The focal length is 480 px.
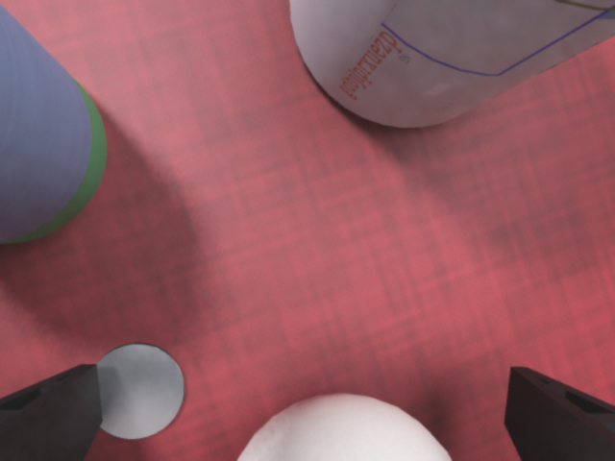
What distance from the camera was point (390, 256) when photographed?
0.141m

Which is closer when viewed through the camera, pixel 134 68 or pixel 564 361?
pixel 134 68

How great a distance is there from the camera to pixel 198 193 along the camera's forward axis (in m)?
0.133

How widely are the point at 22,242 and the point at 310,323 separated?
7.9 centimetres

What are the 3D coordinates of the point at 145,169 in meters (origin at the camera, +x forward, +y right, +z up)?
(0.130, -0.044, 0.016)

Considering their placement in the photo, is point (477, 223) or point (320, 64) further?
point (477, 223)

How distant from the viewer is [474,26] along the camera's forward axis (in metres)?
0.075

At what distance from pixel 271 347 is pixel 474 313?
0.202 feet

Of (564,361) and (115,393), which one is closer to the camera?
(115,393)

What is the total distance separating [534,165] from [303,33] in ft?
0.267

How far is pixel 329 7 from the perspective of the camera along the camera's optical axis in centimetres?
10.1

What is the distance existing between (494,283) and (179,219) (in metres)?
0.095

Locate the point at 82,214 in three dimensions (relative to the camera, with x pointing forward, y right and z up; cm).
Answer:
(12.8, -6.0, 0.4)

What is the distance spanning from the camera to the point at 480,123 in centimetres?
14.6

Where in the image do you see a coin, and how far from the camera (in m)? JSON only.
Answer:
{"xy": [138, 390], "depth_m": 0.128}

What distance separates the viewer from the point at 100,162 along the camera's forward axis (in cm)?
12.4

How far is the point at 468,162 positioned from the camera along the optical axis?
0.478ft

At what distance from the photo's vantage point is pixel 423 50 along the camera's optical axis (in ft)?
0.290
